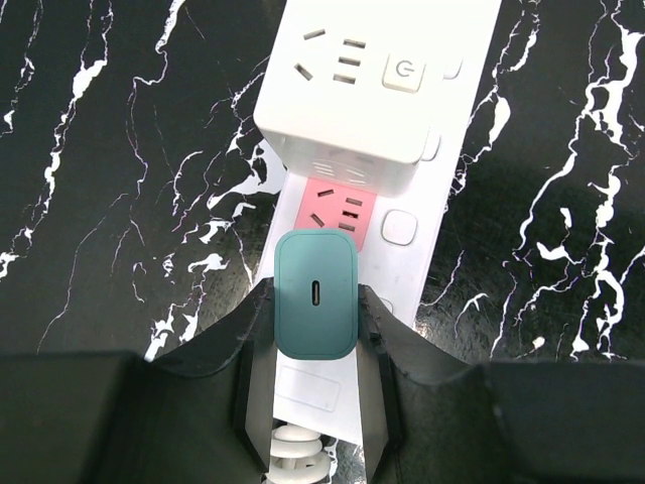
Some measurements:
* **point (617, 38) depth value:** 21.3 cm.
* **the pink socket near (338, 202) range from camera:** 18.7 cm.
* **depth reading for the power strip near (430, 207):** 18.3 cm.
* **distance camera to the plug near (316, 292):** 13.0 cm.
* **point (139, 92) distance from the power strip near (430, 207):** 18.1 cm.
* **point (624, 25) distance from the plug near (316, 292):** 23.0 cm.
* **range the pink socket near (338, 202) to point (620, 110):** 16.4 cm.
* **sensor-to-point (7, 131) distance:** 23.5 cm.
